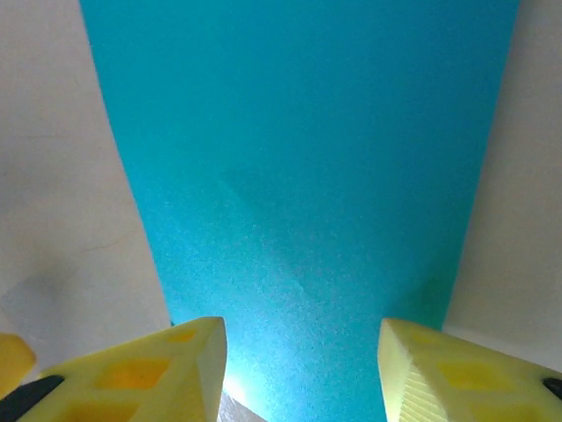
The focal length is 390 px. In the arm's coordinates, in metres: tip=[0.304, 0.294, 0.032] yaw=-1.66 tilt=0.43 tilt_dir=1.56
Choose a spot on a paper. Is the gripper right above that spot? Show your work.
Paper: at (299, 139)
Going straight down, the gripper lands at: (328, 291)
Error right in the image ≈ -0.008 m
Error up in the image ≈ 0.044 m
Image right, in the arm's axes = (cos(yaw), sin(yaw)) = (cos(-1.66), sin(-1.66)) = (-0.089, -0.996)
Image up, in the arm's axes = (-sin(yaw), cos(yaw)) = (0.996, -0.089)
Move = error right × image right + error up × image up = -0.008 × (-0.089, -0.996) + 0.044 × (0.996, -0.089) = (0.045, 0.004) m
New position = tip + move = (0.304, 0.294) + (0.045, 0.004) = (0.349, 0.298) m
Length of the move = √(0.045² + 0.004²) = 0.045 m
Lined up (within 0.02 m)? 0.045 ≥ 0.02, so no
